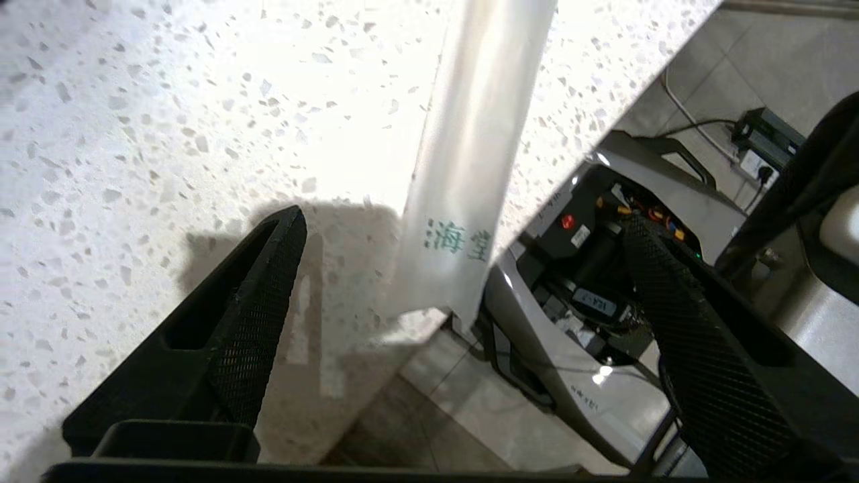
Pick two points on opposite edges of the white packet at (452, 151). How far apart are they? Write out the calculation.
Physical size ≈ 3.1 cm
Edge pixels: (421, 143), (510, 167)
Size in pixels = sqrt((510 - 421)^2 + (167 - 143)^2) = 92 px
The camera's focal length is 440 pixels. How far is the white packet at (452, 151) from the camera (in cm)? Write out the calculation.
Depth = focal length * physical size / size in pixels = 440 * 3.1 / 92 = 14.8 cm
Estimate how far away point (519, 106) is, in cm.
13.9
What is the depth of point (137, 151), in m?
0.14
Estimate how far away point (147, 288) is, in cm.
13.8
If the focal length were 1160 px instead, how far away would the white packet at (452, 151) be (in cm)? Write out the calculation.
Depth = focal length * physical size / size in pixels = 1160 * 3.1 / 92 = 39.1 cm
